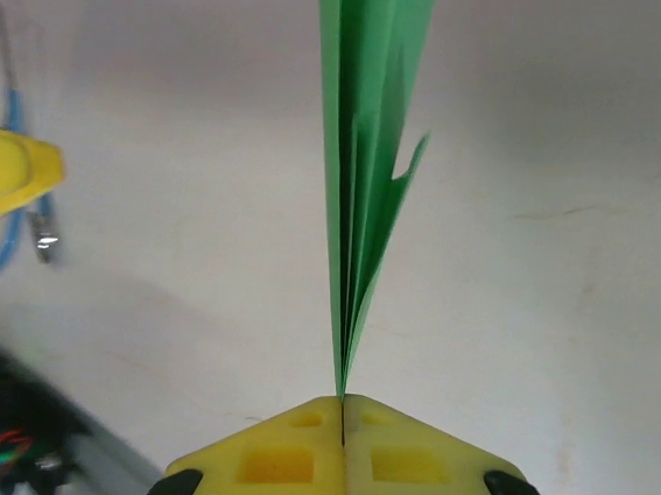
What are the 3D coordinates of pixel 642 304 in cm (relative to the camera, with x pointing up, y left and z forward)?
(-2.3, -12.8, 18.3)

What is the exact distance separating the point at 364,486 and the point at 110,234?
1.187 ft

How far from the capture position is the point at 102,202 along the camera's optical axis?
381mm

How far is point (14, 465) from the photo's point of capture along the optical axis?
38.1 centimetres

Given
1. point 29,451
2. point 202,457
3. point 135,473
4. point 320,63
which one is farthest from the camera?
point 29,451

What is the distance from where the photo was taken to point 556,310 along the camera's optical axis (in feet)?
0.65

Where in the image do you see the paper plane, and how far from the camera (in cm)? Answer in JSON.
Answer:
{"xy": [368, 153], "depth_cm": 10.2}

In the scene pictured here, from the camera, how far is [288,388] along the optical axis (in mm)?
264

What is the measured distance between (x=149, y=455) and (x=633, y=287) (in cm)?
31.0

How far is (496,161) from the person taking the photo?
0.22 m

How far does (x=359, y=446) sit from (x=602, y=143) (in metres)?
0.19

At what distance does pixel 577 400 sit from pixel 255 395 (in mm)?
174

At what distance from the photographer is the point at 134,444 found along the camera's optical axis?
32.3 cm

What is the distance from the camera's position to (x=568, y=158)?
20.5cm

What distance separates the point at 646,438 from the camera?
0.18 meters

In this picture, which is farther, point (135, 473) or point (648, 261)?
point (135, 473)

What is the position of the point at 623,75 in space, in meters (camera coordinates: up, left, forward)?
(0.076, -0.128, 0.198)

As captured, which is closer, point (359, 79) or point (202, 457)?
point (202, 457)
